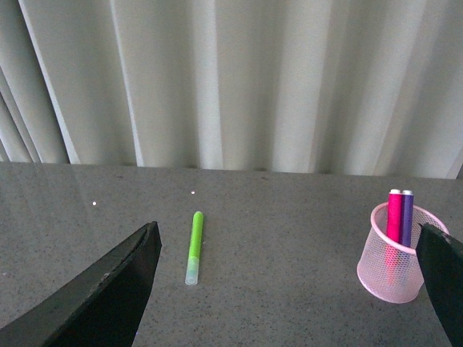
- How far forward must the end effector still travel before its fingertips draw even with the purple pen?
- 8.6 in ahead.
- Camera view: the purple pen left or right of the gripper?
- Should be right.
